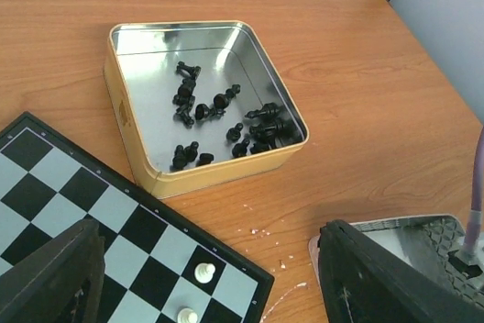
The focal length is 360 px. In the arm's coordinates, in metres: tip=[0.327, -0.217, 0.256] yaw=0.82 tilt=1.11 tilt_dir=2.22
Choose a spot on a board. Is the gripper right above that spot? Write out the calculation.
Board: pixel (31, 183)
Where the gripper would land: below the image
Error right in the image ≈ -0.086 m
Error up in the image ≈ 0.106 m
Image right, in the arm's axes = (cos(yaw), sin(yaw)) = (cos(0.82), sin(0.82)) = (0.682, 0.731)
Image up, in the arm's axes = (-sin(yaw), cos(yaw)) = (-0.731, 0.682)
Move = error right × image right + error up × image up = -0.086 × (0.682, 0.731) + 0.106 × (-0.731, 0.682) = (-0.136, 0.009) m
New position = tip + move = (0.327, -0.217) + (-0.136, 0.009) = (0.191, -0.208) m
Distance to move = √((-0.136)² + 0.009²) = 0.136 m
Lined up (within 0.02 m)? 0.136 ≥ 0.02, so no
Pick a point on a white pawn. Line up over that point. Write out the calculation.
White pawn: pixel (204, 272)
Where the gripper would land: below the image
Error right in the image ≈ 0.069 m
Error up in the image ≈ 0.045 m
Image right, in the arm's axes = (cos(yaw), sin(yaw)) = (cos(0.82), sin(0.82)) = (0.682, 0.731)
Image up, in the arm's axes = (-sin(yaw), cos(yaw)) = (-0.731, 0.682)
Move = error right × image right + error up × image up = 0.069 × (0.682, 0.731) + 0.045 × (-0.731, 0.682) = (0.014, 0.081) m
New position = tip + move = (0.327, -0.217) + (0.014, 0.081) = (0.341, -0.136) m
Distance to move = √(0.014² + 0.081²) = 0.082 m
Lined up already (within 0.02 m)? 0.082 ≥ 0.02, so no
